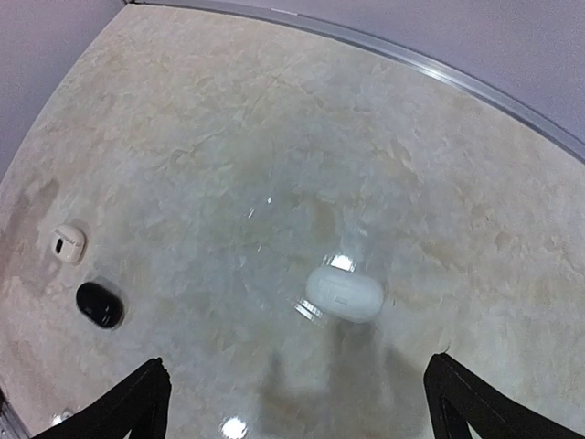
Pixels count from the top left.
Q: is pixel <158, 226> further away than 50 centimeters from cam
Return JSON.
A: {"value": false}
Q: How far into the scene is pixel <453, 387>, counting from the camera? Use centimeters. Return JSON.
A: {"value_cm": 7.4}
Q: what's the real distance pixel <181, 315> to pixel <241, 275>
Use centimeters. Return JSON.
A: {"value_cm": 7.6}
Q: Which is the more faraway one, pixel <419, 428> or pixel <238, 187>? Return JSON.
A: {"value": "pixel <238, 187>"}
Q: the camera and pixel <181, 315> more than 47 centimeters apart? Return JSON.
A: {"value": false}
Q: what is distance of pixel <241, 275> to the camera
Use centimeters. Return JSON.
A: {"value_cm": 28.6}
